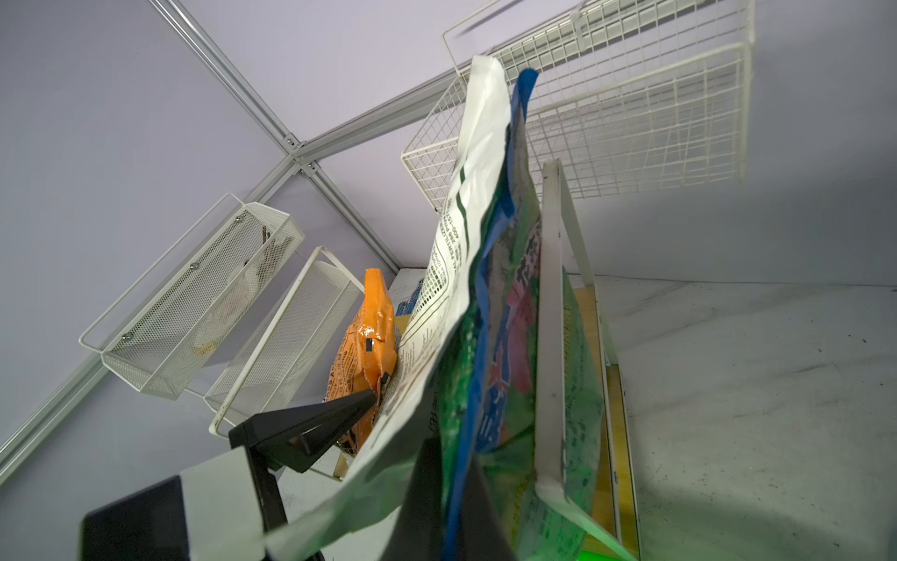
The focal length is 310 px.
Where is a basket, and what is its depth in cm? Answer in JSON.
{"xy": [173, 330], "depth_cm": 56.3}
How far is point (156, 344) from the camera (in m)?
0.547
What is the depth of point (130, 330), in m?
0.527
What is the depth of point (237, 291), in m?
0.562
